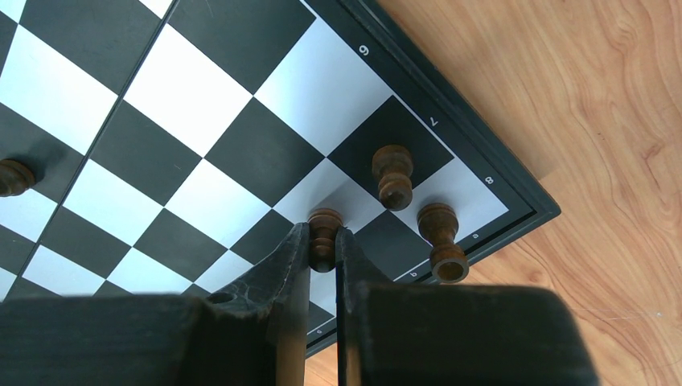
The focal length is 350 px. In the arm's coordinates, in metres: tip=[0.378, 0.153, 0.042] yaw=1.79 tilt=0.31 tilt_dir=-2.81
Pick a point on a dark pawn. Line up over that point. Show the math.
Dark pawn: at (325, 220)
Where the gripper would land: (324, 223)
Gap right in the image ≈ 0.001 m
Gap up in the image ≈ 0.006 m
Image right, in the arm's axes = (cos(yaw), sin(yaw)) = (cos(1.79), sin(1.79)) = (-0.217, 0.976)
Image up, in the arm's axes = (-sin(yaw), cos(yaw)) = (-0.976, -0.217)
Move = gap right × image right + gap up × image up = 0.001 × (-0.217, 0.976) + 0.006 × (-0.976, -0.217) = (-0.006, 0.000) m
Target = tip + move = (0.378, 0.153) + (-0.006, 0.000) = (0.372, 0.153) m
Distance to move = √((-0.006)² + 0.000²) = 0.006 m
Lined up already (within 0.02 m)? 0.006 < 0.02, so yes
